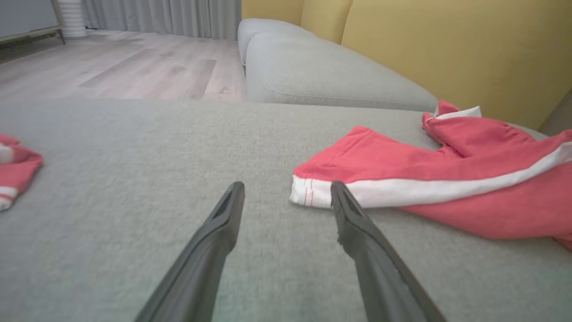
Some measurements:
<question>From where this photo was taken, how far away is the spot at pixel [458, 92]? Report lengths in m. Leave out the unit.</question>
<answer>0.649</answer>
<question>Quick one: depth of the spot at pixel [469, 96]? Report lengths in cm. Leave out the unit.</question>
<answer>62.2</answer>
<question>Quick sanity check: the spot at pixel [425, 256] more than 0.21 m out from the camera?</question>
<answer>no</answer>
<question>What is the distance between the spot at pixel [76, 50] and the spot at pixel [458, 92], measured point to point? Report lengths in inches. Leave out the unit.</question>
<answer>109.6</answer>
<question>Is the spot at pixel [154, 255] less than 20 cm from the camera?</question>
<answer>yes</answer>
